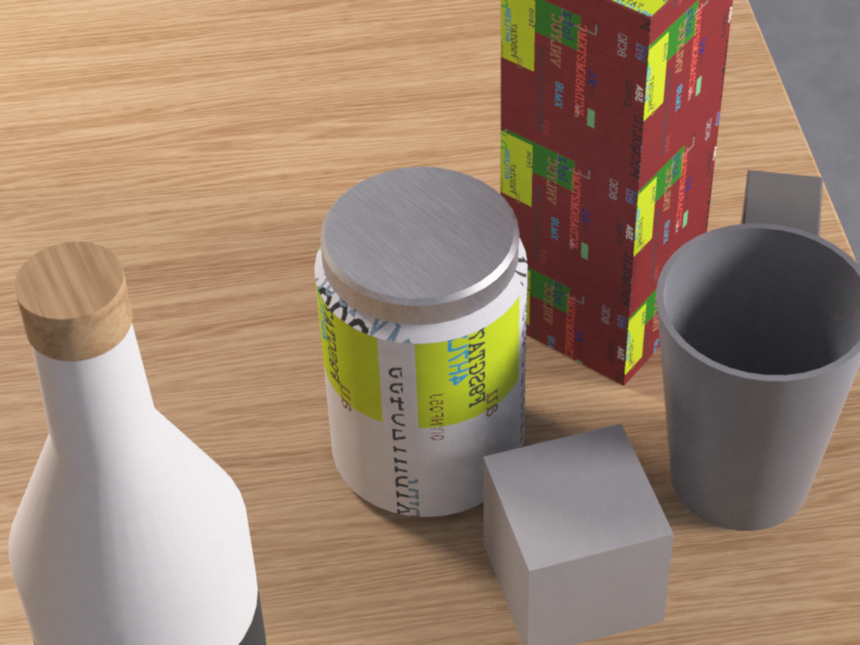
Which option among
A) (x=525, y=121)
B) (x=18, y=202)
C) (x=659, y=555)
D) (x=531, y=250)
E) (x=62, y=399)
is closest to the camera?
(x=62, y=399)

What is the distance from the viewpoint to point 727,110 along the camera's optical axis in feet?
3.355

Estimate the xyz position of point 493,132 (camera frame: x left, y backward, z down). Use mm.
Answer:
(-34, -1015, -101)

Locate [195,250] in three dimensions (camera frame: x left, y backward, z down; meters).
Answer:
(0.118, -0.959, -0.036)

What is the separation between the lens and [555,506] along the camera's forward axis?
0.767 metres

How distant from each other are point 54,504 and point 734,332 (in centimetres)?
36.5

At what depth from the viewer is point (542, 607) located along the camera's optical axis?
76.6 cm

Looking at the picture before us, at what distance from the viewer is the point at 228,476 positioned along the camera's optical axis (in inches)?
24.26

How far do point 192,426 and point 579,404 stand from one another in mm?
180

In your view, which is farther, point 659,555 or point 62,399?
point 659,555

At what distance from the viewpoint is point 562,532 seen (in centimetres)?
75.8

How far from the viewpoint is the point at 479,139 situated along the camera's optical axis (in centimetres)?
101.2

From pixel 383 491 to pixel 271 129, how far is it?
0.889 ft

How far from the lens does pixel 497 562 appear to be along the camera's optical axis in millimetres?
807

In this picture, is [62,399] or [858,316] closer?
[62,399]

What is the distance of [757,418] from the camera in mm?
760

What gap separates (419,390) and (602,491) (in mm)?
85
